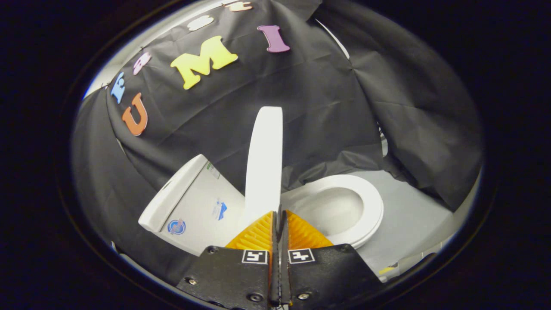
- I wonder if the spot at 207,182 is further away from the camera than the spot at 239,79. (yes/no)
- no
- Find the depth of the white tank at 202,210. Use metres.
- 0.303 meters
- the depth at the spot at 207,150 in metres?
- 0.862 meters
- Of the spot at 389,159 and the spot at 199,220, is the latter farther from the camera? (yes/no)
- no
- Which of the spot at 211,75 and the spot at 207,152 is at the greater distance from the camera?
- the spot at 207,152
